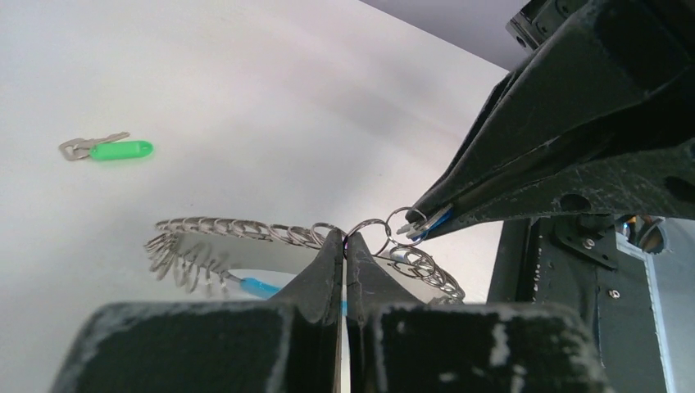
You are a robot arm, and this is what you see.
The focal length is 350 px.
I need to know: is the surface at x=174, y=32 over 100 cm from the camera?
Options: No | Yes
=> No
